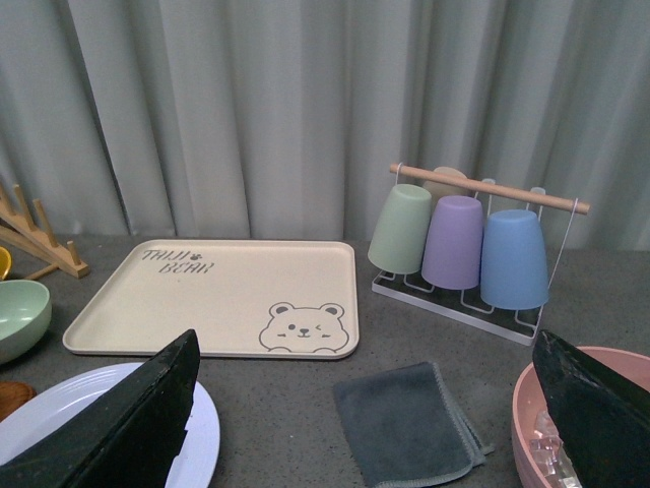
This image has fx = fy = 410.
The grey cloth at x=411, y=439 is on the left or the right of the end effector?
Right.
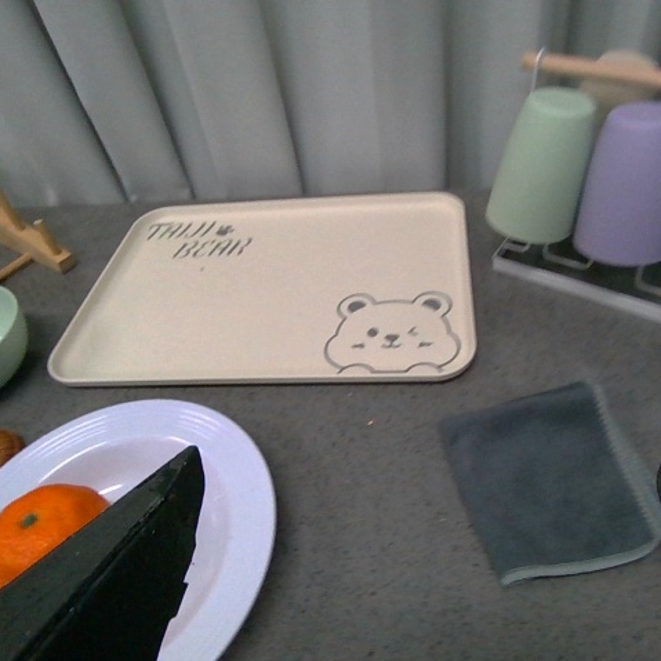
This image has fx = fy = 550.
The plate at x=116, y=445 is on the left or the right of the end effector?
Left.
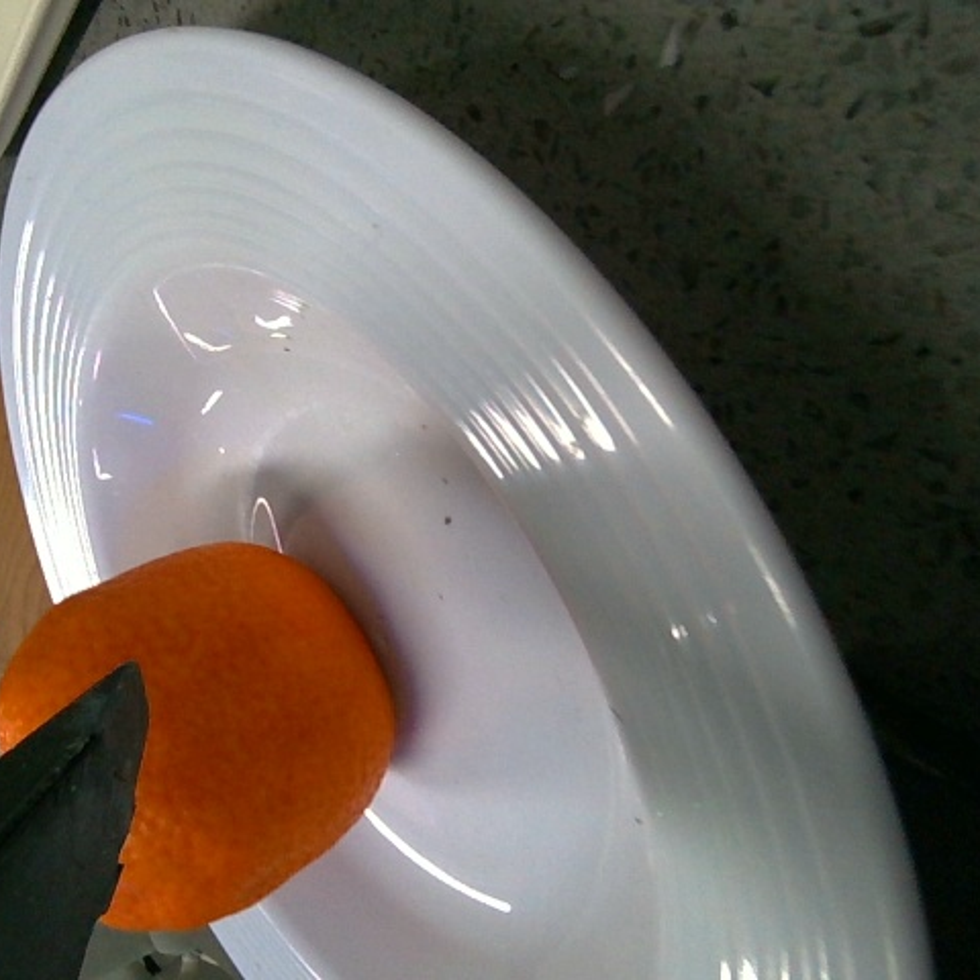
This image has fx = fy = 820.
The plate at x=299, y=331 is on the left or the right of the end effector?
Left.
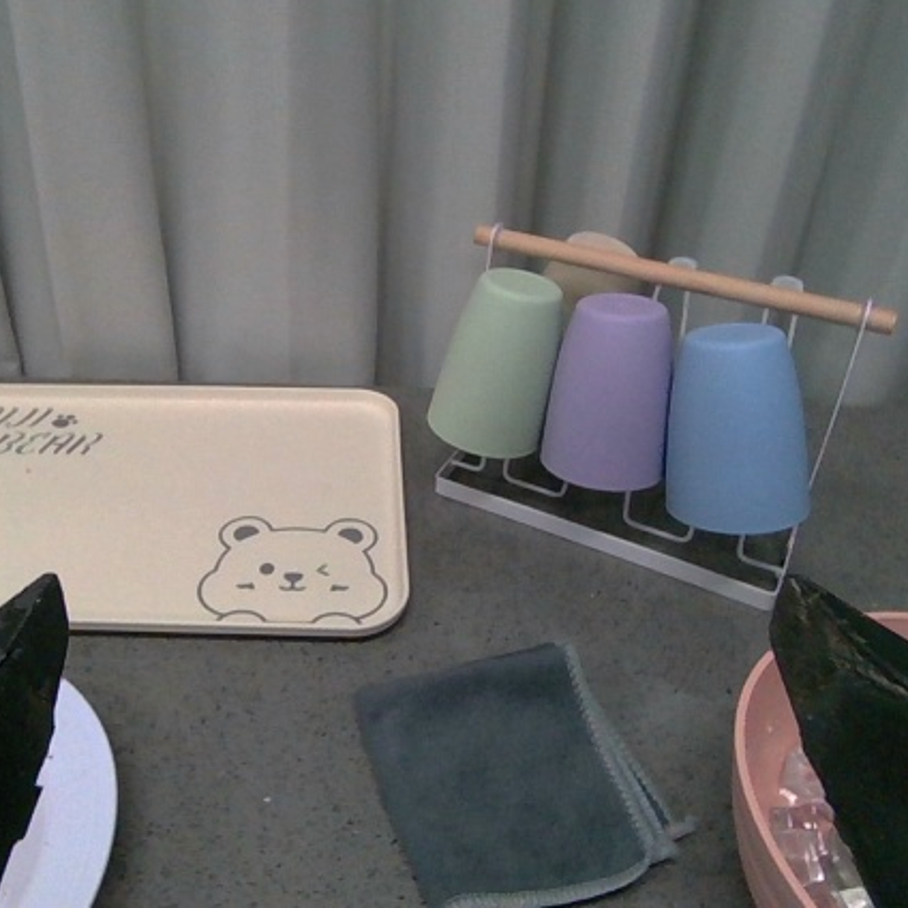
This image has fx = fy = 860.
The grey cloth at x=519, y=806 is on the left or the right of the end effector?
Right.
